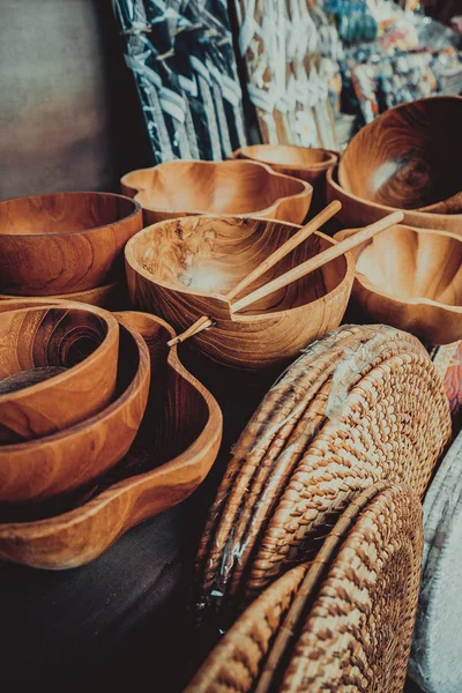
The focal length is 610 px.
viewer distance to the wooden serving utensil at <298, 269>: 38.7cm
